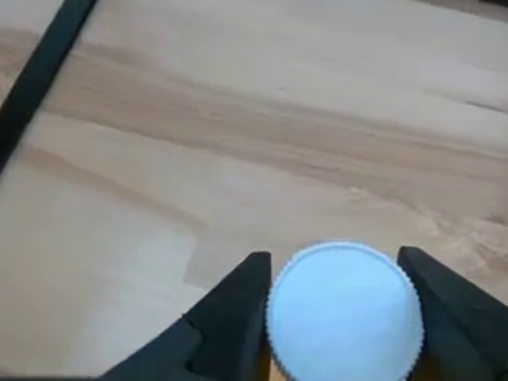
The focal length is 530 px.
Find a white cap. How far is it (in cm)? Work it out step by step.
Pixel: (344, 316)
Endpoints: (266, 321), (421, 321)
Size in the image = 421 - 266 = 155 px
Physical size: about 2.5 cm
Distance from the camera = focal length * physical size / size in the image = 530 * 2.5 / 155 = 8.5 cm
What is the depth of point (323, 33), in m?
0.194
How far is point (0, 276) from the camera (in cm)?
14.9
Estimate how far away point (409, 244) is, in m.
0.159
